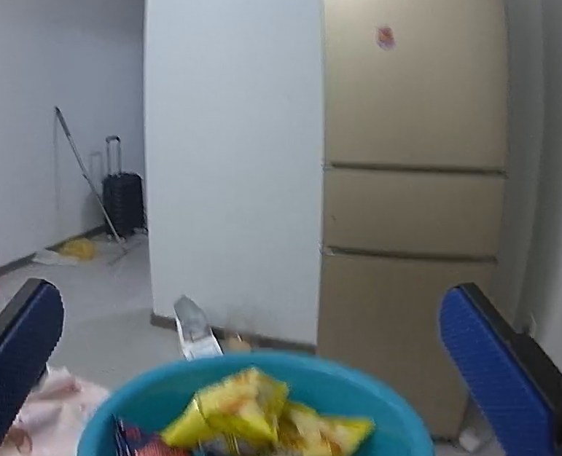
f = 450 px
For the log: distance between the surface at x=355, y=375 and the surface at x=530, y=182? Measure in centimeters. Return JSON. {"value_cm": 140.3}
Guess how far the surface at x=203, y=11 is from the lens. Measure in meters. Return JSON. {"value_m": 1.731}
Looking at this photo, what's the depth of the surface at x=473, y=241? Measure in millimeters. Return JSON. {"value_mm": 1169}
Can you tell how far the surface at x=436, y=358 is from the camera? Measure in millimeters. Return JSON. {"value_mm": 1292}
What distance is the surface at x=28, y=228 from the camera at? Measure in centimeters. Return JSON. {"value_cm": 278.4}
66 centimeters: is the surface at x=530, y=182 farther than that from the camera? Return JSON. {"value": true}
